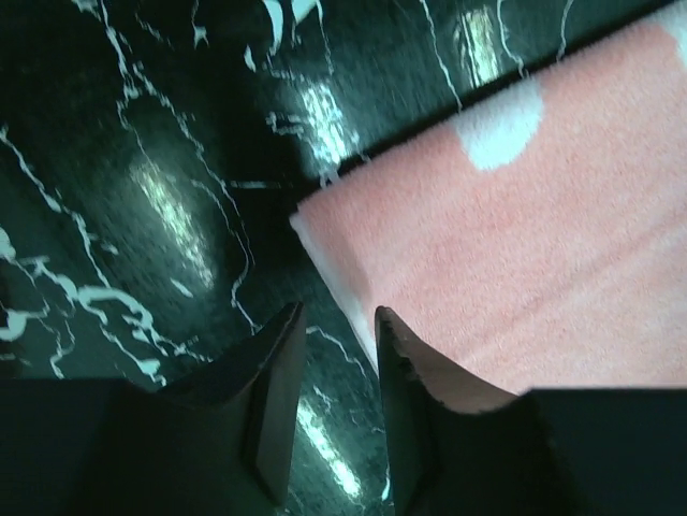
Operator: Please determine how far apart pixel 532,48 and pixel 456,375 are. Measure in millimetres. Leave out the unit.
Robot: 130
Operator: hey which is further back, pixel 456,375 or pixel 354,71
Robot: pixel 354,71
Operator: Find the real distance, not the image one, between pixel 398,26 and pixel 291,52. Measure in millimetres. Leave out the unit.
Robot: 37
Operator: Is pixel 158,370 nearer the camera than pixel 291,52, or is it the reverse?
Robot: pixel 291,52
